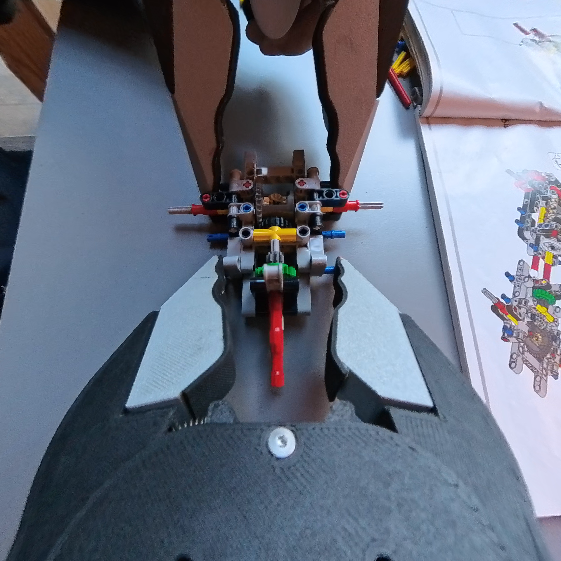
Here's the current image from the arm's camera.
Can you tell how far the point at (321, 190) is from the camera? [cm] Estimated at 14.1 cm.
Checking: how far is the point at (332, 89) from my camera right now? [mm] The point at (332, 89) sits about 114 mm away.
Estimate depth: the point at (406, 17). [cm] It's about 20.0 cm away.
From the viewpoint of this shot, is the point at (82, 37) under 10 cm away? No
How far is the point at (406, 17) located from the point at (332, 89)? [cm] I get 17.6 cm.
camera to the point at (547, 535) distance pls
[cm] Around 12.3 cm.
